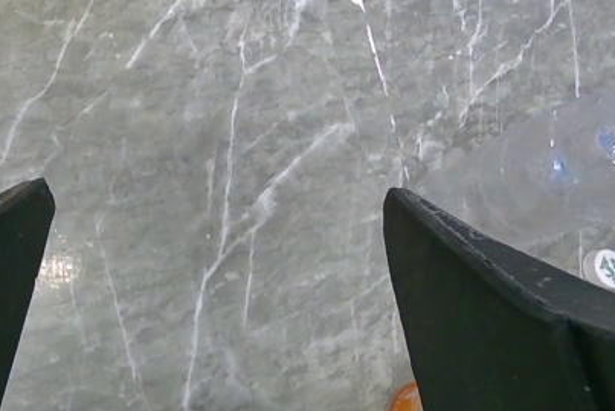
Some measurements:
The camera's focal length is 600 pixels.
Does the TCP fall short of the colourless plastic bottle at (583, 164) after 4 cm along its heading?
Answer:
yes
On which side, left or right, of the fingers is the colourless plastic bottle at (583, 164)? Tell me briefly.
Answer:
Right for the colourless plastic bottle at (583, 164).
